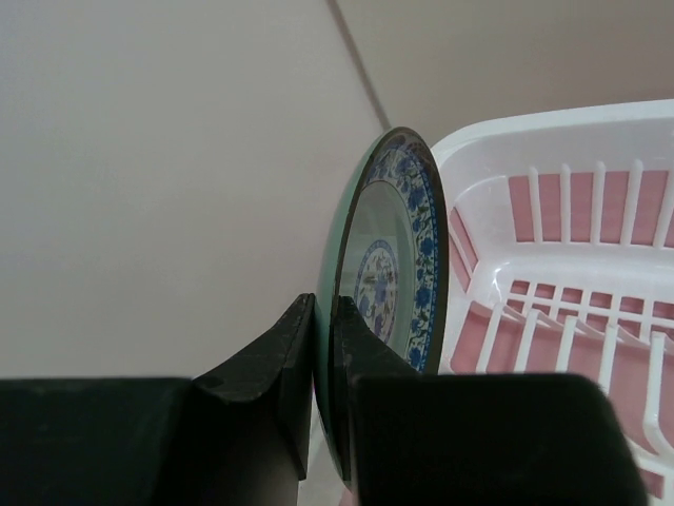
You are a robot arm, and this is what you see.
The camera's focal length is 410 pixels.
Out of the surface at <571, 324> and the surface at <289, 298>, closest to the camera is the surface at <571, 324>.
The surface at <640, 451> appears at a camera distance of 25 centimeters.
The surface at <443, 323> is at a depth of 22 centimeters.
The camera sees the surface at <402, 115> at a depth of 45 centimeters.
The distance between the lens and the surface at <375, 358> is 9 centimeters.
A straight line from the surface at <289, 298> to the surface at <402, 115> would be 23 centimeters long.
